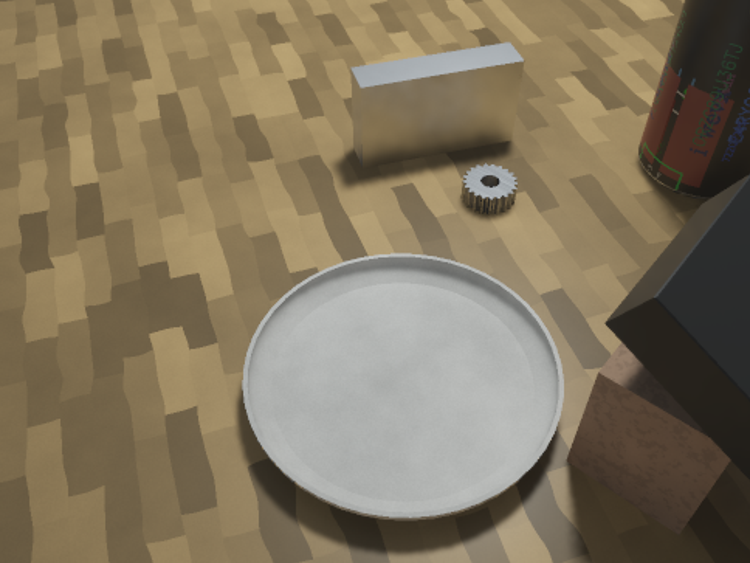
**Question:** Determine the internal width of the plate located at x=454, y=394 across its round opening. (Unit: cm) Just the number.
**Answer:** 12.9

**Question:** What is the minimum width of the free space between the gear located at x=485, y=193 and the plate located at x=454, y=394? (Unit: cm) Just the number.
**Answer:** 5.0

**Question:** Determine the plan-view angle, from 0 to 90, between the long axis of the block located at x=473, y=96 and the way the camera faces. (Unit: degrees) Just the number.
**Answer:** 74

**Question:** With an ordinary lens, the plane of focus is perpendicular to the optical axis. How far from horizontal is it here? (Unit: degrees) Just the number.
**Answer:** 43

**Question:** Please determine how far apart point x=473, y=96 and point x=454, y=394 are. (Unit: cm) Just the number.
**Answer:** 17.6

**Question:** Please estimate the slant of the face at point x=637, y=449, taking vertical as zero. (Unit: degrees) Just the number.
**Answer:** 0

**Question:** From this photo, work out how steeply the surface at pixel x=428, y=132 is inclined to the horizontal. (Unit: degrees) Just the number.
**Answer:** 90

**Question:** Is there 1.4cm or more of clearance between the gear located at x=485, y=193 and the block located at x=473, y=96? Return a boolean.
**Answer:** True

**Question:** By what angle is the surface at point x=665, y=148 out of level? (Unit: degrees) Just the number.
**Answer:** 90

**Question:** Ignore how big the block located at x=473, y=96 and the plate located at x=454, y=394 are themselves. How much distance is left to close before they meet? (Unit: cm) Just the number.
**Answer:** 8.1

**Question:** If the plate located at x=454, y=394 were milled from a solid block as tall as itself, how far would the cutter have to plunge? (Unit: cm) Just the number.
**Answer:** 0.9

